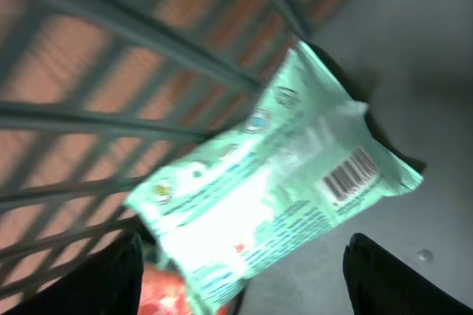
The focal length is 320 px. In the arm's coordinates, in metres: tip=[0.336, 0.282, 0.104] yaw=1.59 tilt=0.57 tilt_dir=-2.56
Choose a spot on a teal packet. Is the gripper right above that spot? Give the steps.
Teal packet: pixel (273, 182)
Going straight down, the gripper lands at: (274, 216)
Offset right in the image ≈ -0.001 m
Offset up in the image ≈ 0.015 m
Image right, in the arm's axes = (cos(yaw), sin(yaw)) = (cos(1.59), sin(1.59)) = (-0.019, 1.000)
Image up, in the arm's axes = (-sin(yaw), cos(yaw)) = (-1.000, -0.019)
Move = offset right × image right + offset up × image up = -0.001 × (-0.019, 1.000) + 0.015 × (-1.000, -0.019) = (-0.015, -0.001) m
Target = tip + move = (0.336, 0.282) + (-0.015, -0.001) = (0.321, 0.281) m
Distance to move = √((-0.015)² + (-0.001)²) = 0.015 m
Lined up (within 0.02 m)? 0.015 < 0.02, so yes
